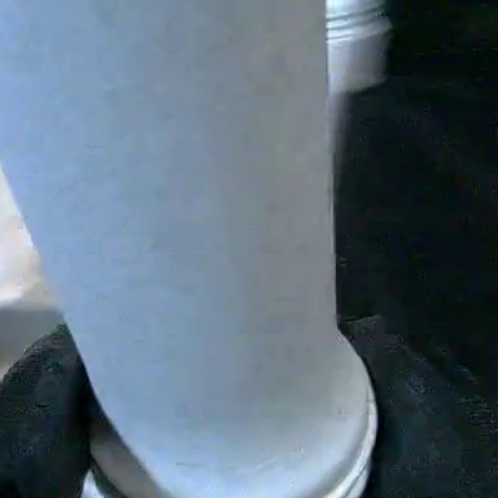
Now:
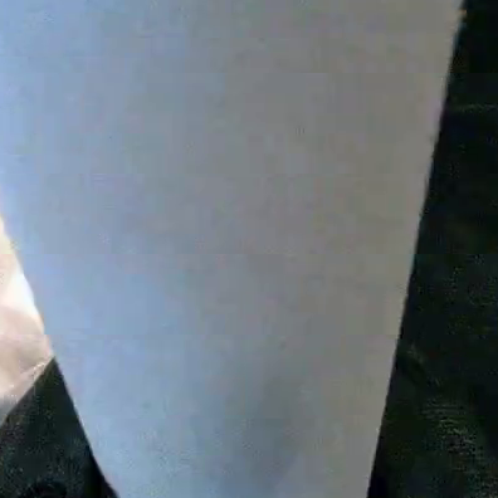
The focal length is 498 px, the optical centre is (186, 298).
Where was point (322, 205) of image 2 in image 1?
out of view
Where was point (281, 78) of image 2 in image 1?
out of view
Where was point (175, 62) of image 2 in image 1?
out of view
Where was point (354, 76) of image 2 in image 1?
out of view
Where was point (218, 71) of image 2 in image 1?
out of view
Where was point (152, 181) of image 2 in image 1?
out of view
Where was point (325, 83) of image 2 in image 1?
out of view
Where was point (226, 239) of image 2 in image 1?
out of view
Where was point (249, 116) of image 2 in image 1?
out of view
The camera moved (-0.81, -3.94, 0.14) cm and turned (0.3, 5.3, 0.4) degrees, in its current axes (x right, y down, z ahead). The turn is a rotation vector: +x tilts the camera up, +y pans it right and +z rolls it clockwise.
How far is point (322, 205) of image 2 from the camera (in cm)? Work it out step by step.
Same point in image 1: out of view, so can't triangulate
Estimated depth ≈ 4.8 cm
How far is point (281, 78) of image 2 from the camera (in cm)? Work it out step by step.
Same point in image 1: out of view, so can't triangulate
Estimated depth ≈ 4.1 cm
